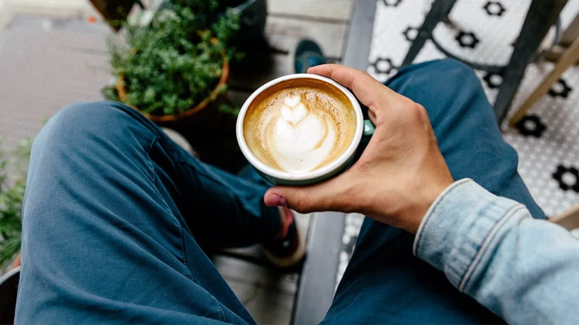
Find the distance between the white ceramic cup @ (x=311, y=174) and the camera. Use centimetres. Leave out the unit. 33.1
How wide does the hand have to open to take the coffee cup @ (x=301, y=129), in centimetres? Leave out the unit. 9.6
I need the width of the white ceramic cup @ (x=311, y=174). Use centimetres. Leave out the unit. 8.7
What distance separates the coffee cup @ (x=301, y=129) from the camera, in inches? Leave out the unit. 14.8
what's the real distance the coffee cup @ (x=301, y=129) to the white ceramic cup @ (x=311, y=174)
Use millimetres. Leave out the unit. 60
